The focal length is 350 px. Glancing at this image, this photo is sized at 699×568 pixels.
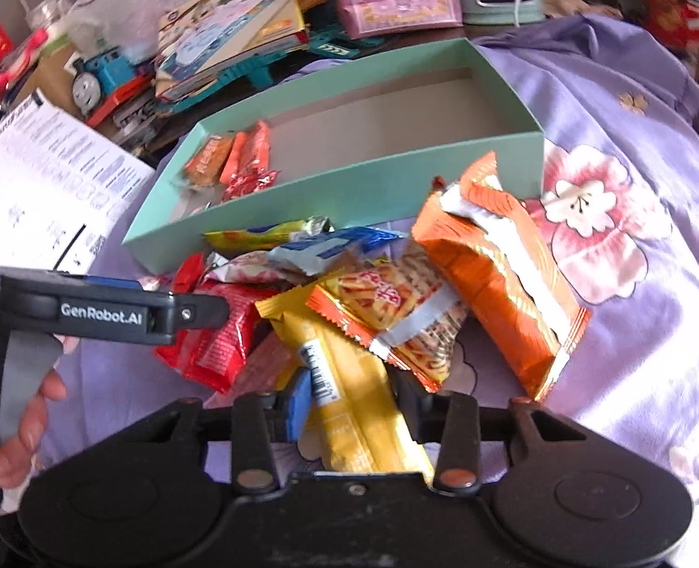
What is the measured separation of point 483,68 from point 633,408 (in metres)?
0.326

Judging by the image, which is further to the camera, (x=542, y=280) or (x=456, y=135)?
(x=456, y=135)

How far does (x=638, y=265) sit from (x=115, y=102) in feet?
2.909

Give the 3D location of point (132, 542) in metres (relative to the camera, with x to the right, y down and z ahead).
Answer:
(-0.033, 0.039, 0.033)

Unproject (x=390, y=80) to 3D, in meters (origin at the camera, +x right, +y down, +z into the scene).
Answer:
(0.049, -0.255, 0.375)

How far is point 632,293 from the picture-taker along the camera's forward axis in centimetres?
15.6

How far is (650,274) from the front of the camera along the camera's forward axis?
15.6 centimetres

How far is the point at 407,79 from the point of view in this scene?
37.0cm

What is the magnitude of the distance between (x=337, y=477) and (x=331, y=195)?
0.685 feet

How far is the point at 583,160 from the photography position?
0.748 feet

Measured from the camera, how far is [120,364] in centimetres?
27.6

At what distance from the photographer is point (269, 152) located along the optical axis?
0.391 meters

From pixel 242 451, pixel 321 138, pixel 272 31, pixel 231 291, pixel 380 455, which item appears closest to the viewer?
pixel 242 451

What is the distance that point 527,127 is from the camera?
20.7 centimetres

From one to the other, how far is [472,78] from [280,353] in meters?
0.379

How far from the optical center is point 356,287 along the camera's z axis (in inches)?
6.36

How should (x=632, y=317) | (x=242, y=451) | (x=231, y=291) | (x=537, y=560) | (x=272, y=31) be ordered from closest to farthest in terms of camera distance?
(x=537, y=560) < (x=242, y=451) < (x=632, y=317) < (x=231, y=291) < (x=272, y=31)

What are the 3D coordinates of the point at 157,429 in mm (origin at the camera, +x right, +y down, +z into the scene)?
(-48, 36, 71)

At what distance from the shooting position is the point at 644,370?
0.422 ft

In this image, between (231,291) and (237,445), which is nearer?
(237,445)

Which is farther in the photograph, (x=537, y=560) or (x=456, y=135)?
(x=456, y=135)

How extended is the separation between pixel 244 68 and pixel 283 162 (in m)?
0.335

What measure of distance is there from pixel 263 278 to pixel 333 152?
18.6cm
